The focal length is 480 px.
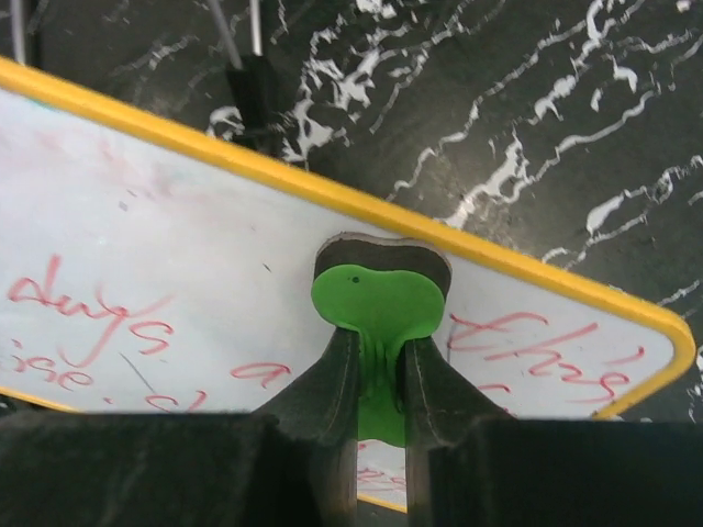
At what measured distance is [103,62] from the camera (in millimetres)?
308

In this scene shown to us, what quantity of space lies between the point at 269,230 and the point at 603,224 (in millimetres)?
205

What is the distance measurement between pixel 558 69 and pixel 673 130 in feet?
0.238

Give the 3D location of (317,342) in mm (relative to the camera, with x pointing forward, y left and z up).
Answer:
(175, 12, -29)

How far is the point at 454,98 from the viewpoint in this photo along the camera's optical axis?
0.271 m

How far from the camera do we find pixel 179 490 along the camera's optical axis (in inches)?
1.27

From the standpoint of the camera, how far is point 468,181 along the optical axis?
0.272 meters

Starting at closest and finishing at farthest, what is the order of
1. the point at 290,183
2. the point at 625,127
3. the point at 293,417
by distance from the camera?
the point at 293,417, the point at 290,183, the point at 625,127

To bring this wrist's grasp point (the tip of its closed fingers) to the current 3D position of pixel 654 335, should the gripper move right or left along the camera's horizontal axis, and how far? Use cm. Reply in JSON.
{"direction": "right", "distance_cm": 9.0}

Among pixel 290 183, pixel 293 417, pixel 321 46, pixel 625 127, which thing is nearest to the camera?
pixel 293 417

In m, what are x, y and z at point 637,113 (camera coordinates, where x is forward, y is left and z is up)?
(0.254, -0.160, 0.084)

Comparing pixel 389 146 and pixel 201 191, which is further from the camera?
pixel 389 146

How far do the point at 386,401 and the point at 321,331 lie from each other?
1.61 inches

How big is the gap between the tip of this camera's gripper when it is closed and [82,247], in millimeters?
96

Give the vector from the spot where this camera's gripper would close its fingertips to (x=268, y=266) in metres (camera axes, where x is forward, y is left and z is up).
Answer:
(0.003, 0.030, 0.018)

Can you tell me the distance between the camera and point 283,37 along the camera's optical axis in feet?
0.943

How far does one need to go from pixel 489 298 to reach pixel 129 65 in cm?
27.7

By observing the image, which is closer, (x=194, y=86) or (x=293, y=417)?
(x=293, y=417)

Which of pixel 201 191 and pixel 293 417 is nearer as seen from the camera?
pixel 293 417

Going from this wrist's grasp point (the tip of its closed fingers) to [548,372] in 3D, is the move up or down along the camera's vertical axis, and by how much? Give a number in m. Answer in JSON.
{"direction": "down", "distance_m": 0.019}

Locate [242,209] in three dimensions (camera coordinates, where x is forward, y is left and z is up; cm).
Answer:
(13.8, 3.1, 1.5)

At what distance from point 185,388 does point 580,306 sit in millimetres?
169

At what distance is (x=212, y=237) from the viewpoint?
147 millimetres

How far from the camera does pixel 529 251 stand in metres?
0.267

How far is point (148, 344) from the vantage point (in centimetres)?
19.9

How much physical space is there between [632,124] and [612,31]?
5.3cm

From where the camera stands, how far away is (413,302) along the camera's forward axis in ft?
0.401
